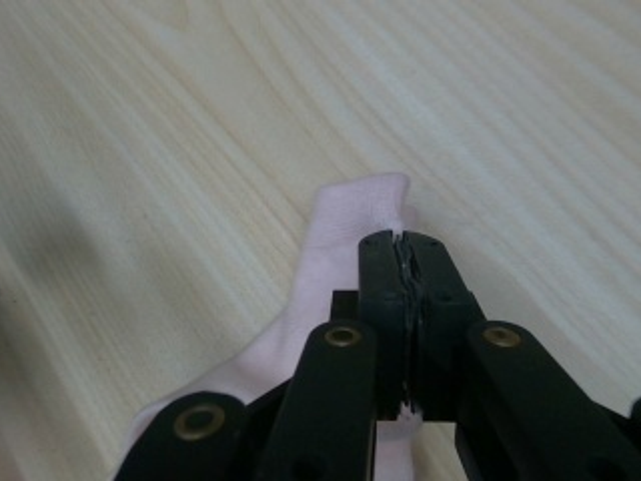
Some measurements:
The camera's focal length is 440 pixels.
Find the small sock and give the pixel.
x=335, y=261

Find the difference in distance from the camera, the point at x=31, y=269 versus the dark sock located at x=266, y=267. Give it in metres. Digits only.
Can't see any dark sock.

